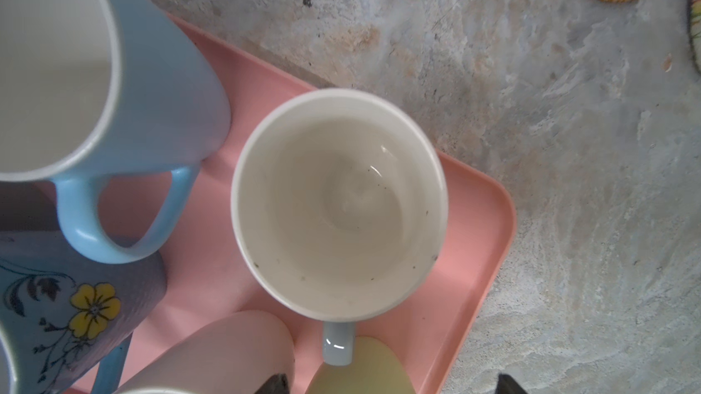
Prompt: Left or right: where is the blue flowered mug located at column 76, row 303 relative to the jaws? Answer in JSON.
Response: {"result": "left"}

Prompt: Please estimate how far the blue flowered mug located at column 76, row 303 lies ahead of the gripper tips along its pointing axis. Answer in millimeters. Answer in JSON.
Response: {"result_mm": 37}

